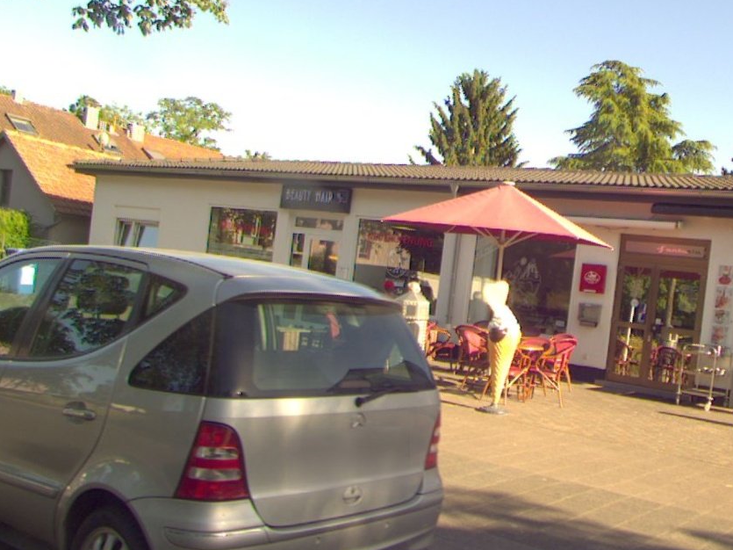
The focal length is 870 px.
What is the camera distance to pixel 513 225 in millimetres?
12078

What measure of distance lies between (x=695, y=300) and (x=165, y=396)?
39.8 feet

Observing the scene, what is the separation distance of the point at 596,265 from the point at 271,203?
8395 millimetres

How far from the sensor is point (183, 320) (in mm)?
3651

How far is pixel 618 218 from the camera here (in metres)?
14.7

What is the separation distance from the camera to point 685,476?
7.53 metres

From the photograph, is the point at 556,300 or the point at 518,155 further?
the point at 518,155

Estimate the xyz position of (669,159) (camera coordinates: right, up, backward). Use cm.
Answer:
(1733, 644, -4805)

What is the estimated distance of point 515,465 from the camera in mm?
7467

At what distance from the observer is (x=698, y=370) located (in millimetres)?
13620

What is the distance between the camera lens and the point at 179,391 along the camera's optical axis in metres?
3.59

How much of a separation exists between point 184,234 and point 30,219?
595 cm

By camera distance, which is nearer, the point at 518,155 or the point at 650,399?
the point at 650,399

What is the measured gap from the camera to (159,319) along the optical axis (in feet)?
12.3

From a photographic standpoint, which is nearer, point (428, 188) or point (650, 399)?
point (650, 399)

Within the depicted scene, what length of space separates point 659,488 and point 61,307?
5.06 m

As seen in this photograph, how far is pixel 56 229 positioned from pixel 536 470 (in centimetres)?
2146

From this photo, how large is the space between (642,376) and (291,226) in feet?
29.7

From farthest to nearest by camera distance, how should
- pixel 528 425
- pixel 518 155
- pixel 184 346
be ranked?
pixel 518 155 → pixel 528 425 → pixel 184 346

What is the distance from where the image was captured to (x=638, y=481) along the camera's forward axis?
23.6ft

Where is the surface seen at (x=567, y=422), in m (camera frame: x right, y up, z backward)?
(2.46, -1.72, -10.31)

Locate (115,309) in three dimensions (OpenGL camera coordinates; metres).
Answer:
(-1.21, -0.17, -4.51)

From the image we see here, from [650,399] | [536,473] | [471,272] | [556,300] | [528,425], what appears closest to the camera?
[536,473]
